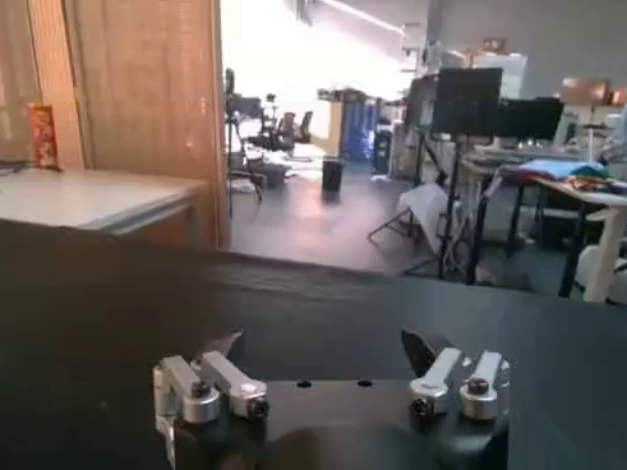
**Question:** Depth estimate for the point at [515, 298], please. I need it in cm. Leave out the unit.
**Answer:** 57.8

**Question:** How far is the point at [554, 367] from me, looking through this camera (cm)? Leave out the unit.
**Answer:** 42.6

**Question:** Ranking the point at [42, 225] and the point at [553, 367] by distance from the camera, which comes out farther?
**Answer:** point at [42, 225]

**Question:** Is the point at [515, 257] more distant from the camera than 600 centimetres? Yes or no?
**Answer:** no

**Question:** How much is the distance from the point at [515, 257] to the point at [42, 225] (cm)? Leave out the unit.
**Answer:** 335.9

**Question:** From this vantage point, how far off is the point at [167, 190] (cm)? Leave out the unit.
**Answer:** 116.7

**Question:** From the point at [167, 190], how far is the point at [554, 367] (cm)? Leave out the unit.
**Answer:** 102.5

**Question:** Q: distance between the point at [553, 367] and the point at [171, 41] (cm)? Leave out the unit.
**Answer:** 147.2

